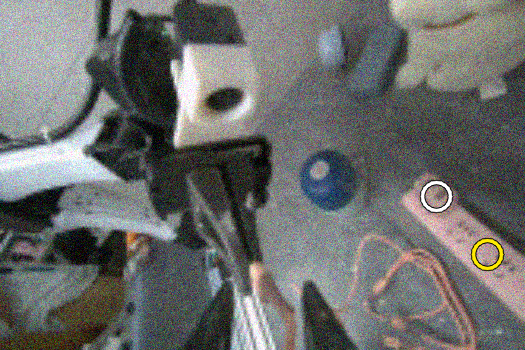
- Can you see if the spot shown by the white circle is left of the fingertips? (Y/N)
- N
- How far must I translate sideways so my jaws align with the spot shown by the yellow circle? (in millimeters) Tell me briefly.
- Roughly 248 millimetres right.
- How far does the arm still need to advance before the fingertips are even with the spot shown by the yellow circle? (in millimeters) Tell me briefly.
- Something like 106 millimetres.
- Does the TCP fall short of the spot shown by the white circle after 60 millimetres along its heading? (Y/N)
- Y
